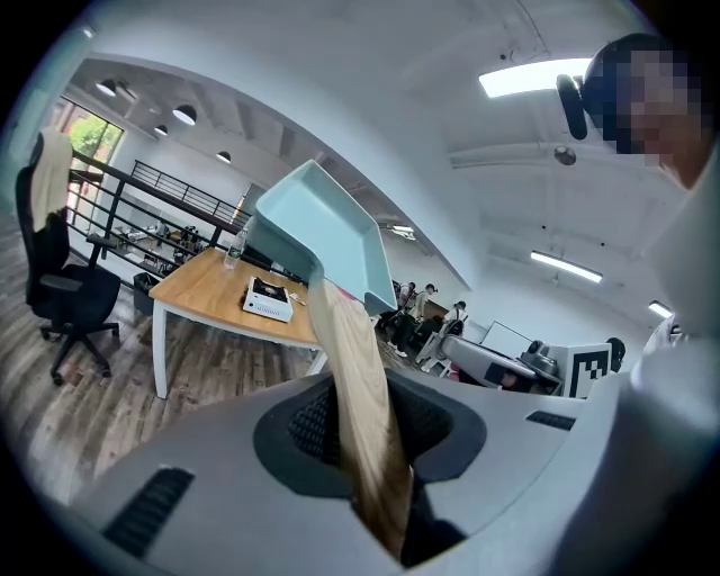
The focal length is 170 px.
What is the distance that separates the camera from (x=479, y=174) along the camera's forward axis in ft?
6.739

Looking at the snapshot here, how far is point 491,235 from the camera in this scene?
10.264 ft

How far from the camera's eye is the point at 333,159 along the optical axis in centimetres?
160.4

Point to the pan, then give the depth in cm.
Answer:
(321, 231), 20.8 cm

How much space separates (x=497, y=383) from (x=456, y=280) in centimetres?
484.8

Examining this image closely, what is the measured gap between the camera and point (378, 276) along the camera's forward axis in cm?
21.6

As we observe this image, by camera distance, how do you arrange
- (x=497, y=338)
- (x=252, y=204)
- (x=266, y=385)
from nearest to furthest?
(x=266, y=385) → (x=497, y=338) → (x=252, y=204)

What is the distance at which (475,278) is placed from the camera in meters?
3.678

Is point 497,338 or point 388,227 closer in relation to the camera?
point 497,338

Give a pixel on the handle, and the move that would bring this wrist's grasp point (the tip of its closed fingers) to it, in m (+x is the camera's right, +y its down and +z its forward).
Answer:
(354, 384), offset (-0.011, -0.004, -0.032)

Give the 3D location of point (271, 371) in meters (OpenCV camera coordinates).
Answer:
(-0.834, 0.806, 1.394)

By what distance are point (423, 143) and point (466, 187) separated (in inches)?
45.53

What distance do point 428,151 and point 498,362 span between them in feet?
9.209

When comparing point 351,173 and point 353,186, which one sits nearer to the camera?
point 351,173

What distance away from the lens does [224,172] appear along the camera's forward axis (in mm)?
4301

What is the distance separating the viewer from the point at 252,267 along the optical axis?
1376 millimetres

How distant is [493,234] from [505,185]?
4.419 feet

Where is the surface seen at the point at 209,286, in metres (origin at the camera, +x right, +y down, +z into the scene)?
(-0.806, 0.000, 0.735)

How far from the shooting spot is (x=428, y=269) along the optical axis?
500.7 centimetres
